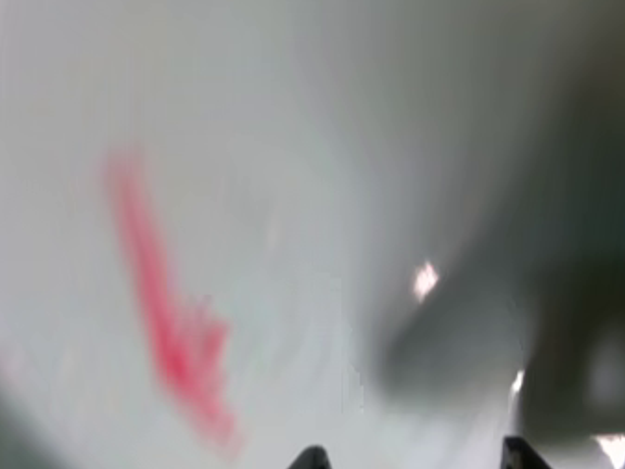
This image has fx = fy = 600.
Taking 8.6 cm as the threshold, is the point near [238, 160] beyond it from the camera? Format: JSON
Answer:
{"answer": true}
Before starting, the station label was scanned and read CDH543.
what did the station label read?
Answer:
CDH543
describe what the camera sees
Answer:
A blurry close-up of a pale, shiny surface with a red streak on the left, dark shadowy areas and bright glints on the right, and two dark tips at the bottom edge.
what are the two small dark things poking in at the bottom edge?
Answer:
probably the gripper's fingertips
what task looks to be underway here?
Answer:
Can't tell for sure, but it may be cleaning or working on a marked surface.
